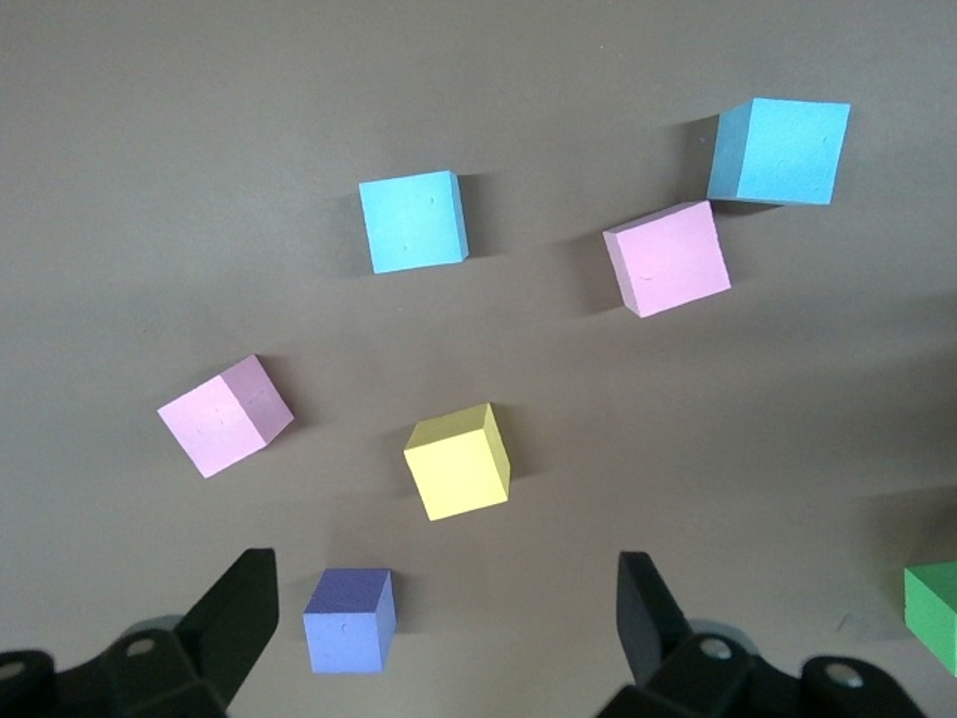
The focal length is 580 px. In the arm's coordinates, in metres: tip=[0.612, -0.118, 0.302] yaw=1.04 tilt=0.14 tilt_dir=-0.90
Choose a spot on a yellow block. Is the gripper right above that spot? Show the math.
Yellow block: pixel (458, 461)
Going straight down, the gripper lands at: (490, 358)
Error right in the picture: about -0.021 m
Error up in the picture: about -0.065 m
Picture right, in the arm's axes = (cos(yaw), sin(yaw)) = (cos(1.04), sin(1.04)) = (0.506, 0.862)
Picture up, in the arm's axes = (-sin(yaw), cos(yaw)) = (-0.862, 0.506)
Move = error right * picture right + error up * picture up = -0.021 * (0.506, 0.862) + (-0.065) * (-0.862, 0.506) = (0.045, -0.051) m
Goal = tip + move = (0.612, -0.118) + (0.045, -0.051) = (0.657, -0.169) m
Length of the move = sqrt(0.045^2 + (-0.051)^2) = 0.068 m
Lined up (within 0.02 m)? 0.068 >= 0.02, so no
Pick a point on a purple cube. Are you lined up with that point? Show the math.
Purple cube: pixel (349, 620)
Going straight down, the gripper lands at: (490, 358)
Error right in the picture: about -0.115 m
Error up in the picture: about -0.205 m
Picture right, in the arm's axes = (cos(yaw), sin(yaw)) = (cos(1.04), sin(1.04)) = (0.506, 0.862)
Picture up, in the arm's axes = (-sin(yaw), cos(yaw)) = (-0.862, 0.506)
Move = error right * picture right + error up * picture up = -0.115 * (0.506, 0.862) + (-0.205) * (-0.862, 0.506) = (0.119, -0.203) m
Goal = tip + move = (0.612, -0.118) + (0.119, -0.203) = (0.731, -0.321) m
Length of the move = sqrt(0.119^2 + (-0.203)^2) = 0.235 m
Lined up (within 0.02 m)? 0.235 >= 0.02, so no
